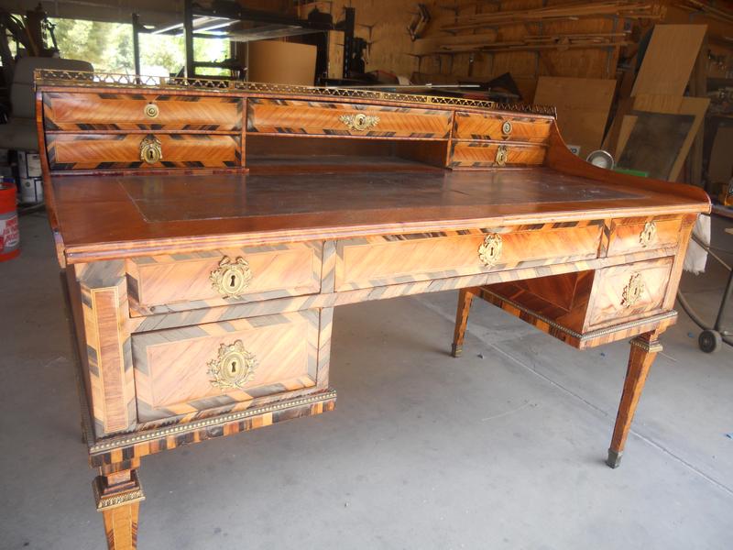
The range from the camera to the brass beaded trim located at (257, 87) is 211.7cm.
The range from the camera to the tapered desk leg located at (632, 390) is 233.0cm.
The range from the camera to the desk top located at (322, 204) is 174.0cm.
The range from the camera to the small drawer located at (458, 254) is 179.4cm.
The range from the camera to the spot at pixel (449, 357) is 307.3cm.
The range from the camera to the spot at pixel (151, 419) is 158.4cm.
